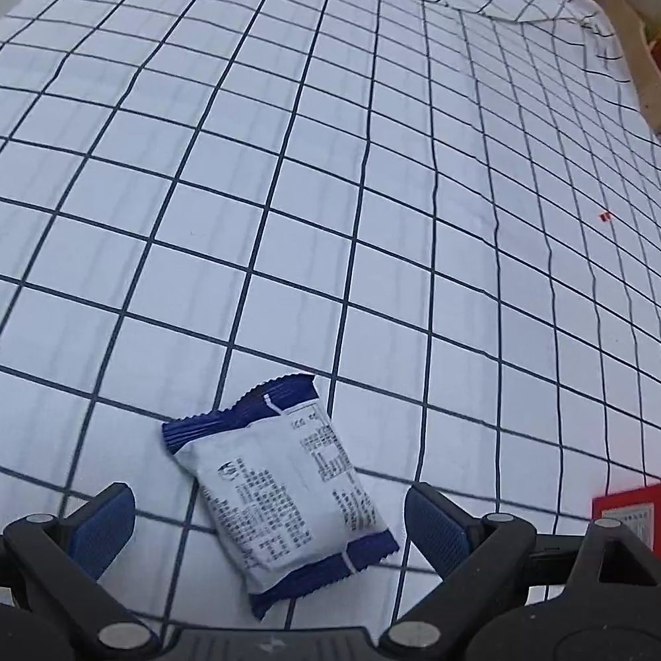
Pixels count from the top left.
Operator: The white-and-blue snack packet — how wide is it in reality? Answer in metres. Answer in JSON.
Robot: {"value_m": 0.057}
